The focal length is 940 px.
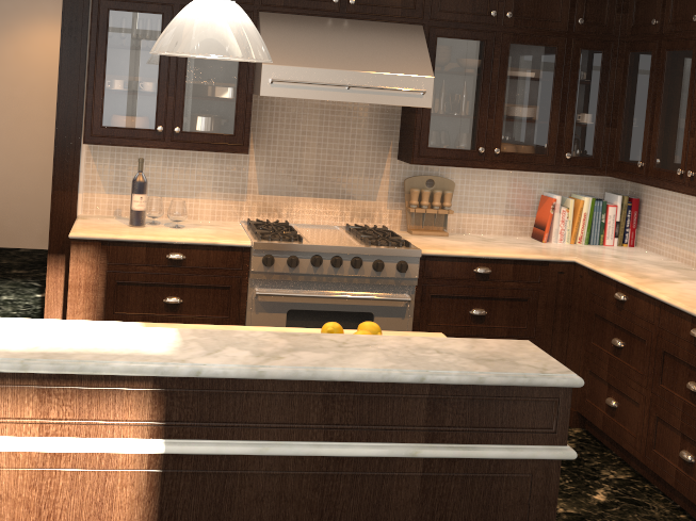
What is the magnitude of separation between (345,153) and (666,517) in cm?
253

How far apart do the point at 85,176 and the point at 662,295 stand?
10.2 feet

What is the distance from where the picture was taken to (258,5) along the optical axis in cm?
500

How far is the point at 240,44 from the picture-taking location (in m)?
2.25

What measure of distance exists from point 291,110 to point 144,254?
4.18 ft

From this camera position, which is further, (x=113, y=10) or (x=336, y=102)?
(x=336, y=102)

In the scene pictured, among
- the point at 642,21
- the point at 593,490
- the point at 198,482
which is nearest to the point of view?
the point at 198,482

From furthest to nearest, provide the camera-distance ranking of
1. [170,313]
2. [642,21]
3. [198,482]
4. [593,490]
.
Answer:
1. [642,21]
2. [170,313]
3. [593,490]
4. [198,482]

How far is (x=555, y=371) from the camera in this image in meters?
2.44

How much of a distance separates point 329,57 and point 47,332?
2939 mm

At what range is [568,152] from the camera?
5531 mm

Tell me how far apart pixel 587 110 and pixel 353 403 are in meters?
3.69

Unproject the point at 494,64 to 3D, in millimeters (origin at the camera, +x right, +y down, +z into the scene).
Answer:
(836, -1119, 5356)

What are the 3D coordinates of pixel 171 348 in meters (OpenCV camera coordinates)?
(-0.43, 0.21, 2.32)

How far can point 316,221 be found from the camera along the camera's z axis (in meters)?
5.62

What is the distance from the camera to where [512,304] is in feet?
17.5

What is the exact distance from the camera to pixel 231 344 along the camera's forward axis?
2.40m

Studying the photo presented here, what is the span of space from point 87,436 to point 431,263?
318 cm

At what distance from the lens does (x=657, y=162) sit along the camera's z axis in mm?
5142

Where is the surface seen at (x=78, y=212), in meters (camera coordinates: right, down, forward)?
(-1.55, -0.27, 5.32)

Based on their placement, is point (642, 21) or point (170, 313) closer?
point (170, 313)

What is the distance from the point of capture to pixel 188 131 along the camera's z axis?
5.07 metres

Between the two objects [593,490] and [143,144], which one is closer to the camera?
[593,490]
